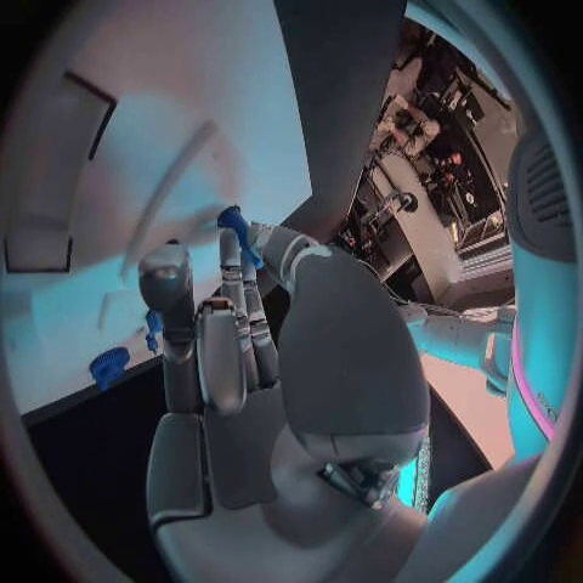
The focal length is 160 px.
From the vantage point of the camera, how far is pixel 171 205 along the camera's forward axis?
81mm

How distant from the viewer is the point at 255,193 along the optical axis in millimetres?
136

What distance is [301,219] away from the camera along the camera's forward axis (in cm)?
26.7

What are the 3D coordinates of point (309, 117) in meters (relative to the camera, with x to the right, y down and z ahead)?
(0.017, -0.108, 0.100)

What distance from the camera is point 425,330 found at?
1.087 ft

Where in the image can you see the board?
[146,146]

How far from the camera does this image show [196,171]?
0.078 meters

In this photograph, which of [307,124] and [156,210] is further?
[307,124]

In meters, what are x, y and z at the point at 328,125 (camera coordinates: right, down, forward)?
(0.038, -0.122, 0.119)

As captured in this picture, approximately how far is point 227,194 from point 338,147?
0.450 ft

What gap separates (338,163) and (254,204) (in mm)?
130

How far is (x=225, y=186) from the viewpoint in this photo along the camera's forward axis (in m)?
0.104

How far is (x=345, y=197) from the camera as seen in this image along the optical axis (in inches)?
12.95

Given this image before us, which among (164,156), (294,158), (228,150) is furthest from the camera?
(294,158)

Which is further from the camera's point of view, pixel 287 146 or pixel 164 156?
pixel 287 146

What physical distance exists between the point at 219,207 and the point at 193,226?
0.023 meters

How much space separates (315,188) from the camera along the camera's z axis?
8.16 inches

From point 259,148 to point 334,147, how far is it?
0.341ft
